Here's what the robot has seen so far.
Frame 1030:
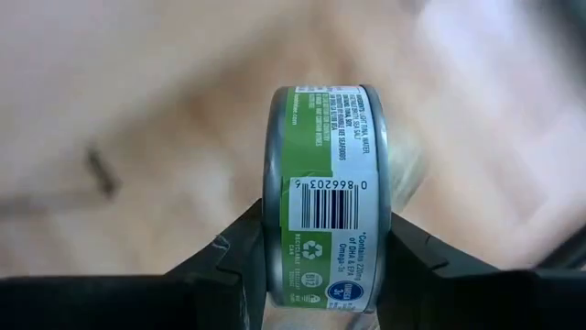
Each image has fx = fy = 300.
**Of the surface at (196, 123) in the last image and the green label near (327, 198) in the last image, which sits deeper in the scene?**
The surface at (196, 123) in the last image

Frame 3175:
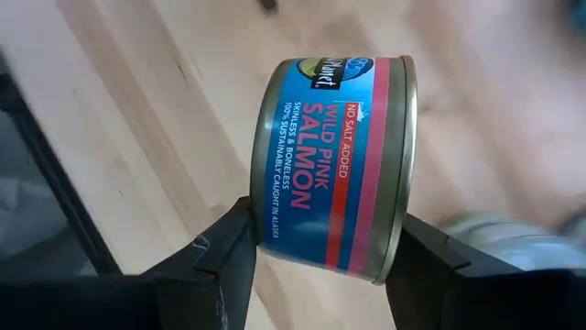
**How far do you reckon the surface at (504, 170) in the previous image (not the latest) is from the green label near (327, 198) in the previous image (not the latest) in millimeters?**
356 millimeters

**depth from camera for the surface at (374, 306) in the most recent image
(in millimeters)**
244 millimeters

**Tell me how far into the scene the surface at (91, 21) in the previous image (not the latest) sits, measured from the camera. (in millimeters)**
312 millimeters

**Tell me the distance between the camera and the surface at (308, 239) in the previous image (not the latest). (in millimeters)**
78 millimeters

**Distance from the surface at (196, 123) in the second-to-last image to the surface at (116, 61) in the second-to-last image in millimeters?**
106 millimeters

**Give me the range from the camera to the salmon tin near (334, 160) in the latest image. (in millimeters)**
81 millimeters

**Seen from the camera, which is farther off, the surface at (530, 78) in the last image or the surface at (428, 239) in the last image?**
The surface at (530, 78) in the last image

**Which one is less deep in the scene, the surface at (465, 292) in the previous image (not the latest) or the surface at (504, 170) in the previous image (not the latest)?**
The surface at (465, 292) in the previous image (not the latest)

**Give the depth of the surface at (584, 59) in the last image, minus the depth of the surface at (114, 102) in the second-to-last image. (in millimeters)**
-92 millimeters

